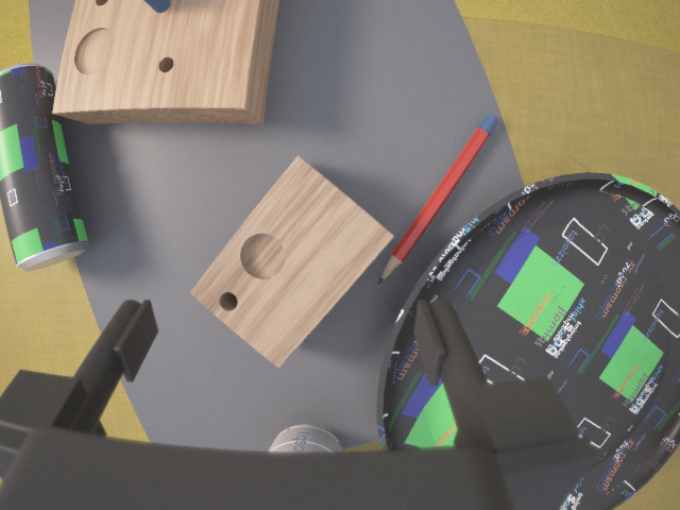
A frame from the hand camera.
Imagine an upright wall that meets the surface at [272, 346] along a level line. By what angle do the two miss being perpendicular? 0 degrees
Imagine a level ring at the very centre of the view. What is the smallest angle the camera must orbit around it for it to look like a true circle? 7 degrees
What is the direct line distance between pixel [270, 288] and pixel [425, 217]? 4in
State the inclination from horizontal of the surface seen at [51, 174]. 69 degrees
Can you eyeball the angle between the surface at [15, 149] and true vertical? 67 degrees
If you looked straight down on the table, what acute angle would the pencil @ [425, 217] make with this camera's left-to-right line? 55 degrees
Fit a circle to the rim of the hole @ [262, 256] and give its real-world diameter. 1in
